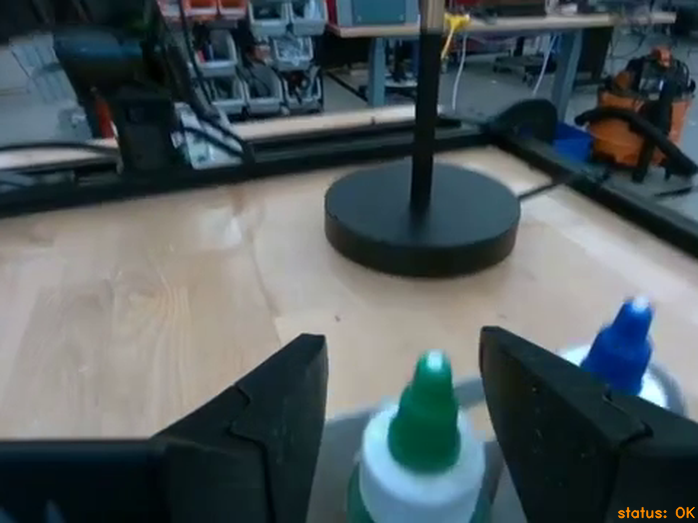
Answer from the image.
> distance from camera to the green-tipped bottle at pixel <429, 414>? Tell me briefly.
Somewhere near 9.0 centimetres.
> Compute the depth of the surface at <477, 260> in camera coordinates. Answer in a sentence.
It's about 32.0 centimetres away.
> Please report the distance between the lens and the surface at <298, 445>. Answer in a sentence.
Its depth is about 7.7 centimetres.
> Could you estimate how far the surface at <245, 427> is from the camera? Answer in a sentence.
The surface at <245, 427> sits about 6.2 centimetres away.
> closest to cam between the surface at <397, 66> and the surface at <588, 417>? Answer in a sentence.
The surface at <588, 417> is closer to the camera.
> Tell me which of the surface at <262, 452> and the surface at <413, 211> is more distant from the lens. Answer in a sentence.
The surface at <413, 211> sits farther back.
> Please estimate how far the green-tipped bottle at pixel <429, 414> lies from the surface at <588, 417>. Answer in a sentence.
It comes to 3.2 centimetres.
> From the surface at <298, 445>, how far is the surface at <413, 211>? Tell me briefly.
Straight line: 28.4 centimetres.
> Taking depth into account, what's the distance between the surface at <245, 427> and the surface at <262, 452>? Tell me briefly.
Looks like 0.5 centimetres.
